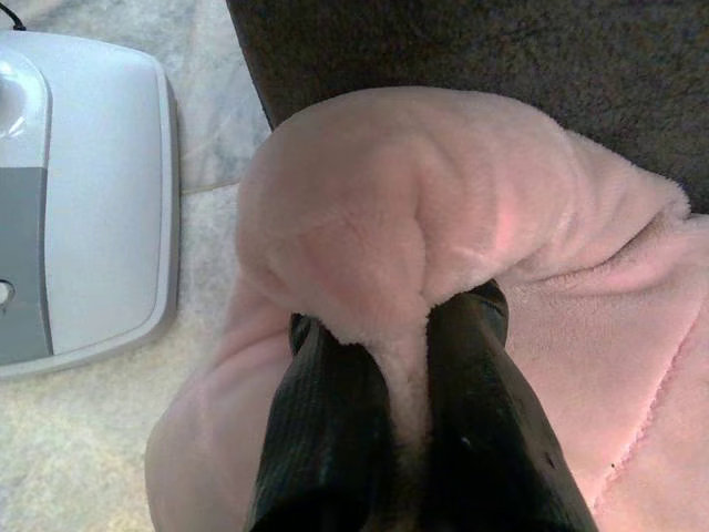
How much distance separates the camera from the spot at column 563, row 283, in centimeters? 10.7 centimeters
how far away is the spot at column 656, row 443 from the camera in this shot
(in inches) 3.9 inches
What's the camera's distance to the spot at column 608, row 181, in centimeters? 10.4 centimeters
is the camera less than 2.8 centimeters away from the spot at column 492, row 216 no
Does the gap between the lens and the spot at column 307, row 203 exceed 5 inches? no
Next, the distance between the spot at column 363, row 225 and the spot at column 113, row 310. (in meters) 0.283 meters
